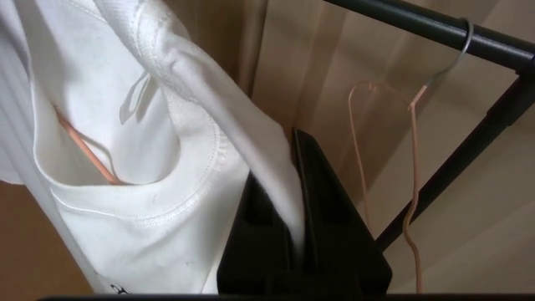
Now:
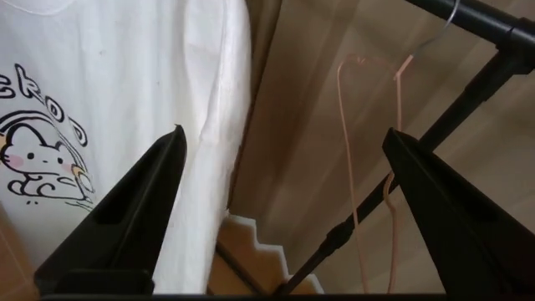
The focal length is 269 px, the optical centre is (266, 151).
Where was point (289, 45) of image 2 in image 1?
[272, 73]
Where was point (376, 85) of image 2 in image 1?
[366, 104]
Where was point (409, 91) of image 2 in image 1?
[401, 107]
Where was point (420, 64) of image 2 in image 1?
[408, 80]
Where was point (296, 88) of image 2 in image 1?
[283, 114]
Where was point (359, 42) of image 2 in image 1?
[345, 64]
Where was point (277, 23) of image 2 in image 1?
[257, 54]
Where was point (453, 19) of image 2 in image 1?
[468, 49]
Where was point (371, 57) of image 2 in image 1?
[358, 78]
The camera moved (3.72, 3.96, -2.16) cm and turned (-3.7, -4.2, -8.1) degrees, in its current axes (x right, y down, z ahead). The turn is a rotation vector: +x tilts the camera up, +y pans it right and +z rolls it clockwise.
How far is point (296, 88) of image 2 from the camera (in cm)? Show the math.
Same point in image 1: (283, 114)
Lens distortion: small
With the camera's turn undone = (283, 114) rotated by (3.7, 4.2, 8.1) degrees = (310, 100)
Disparity in x = 310 - 296 = 14 px
Pixels from centre = 310 - 266 = 44 px
Depth = (focal length · move right - pixels from centre · move ahead) / disparity = (269 · 3.72 - 44 · (-2.16)) / 14 = (1000.68 - (-95.04)) / 14 = 1095.72 / 14 = 78.3 cm
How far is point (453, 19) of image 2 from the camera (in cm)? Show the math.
Same point in image 1: (468, 49)
Lens distortion: small
With the camera's turn undone = (468, 49) rotated by (3.7, 4.2, 8.1) degrees = (521, 55)
Disparity in x = 521 - 453 = 68 px
Pixels from centre = 521 - 266 = 255 px
Depth = (focal length · move right - pixels from centre · move ahead) / disparity = (269 · 3.72 - 255 · (-2.16)) / 68 = (1000.68 - (-550.8)) / 68 = 1551.48 / 68 = 22.8 cm
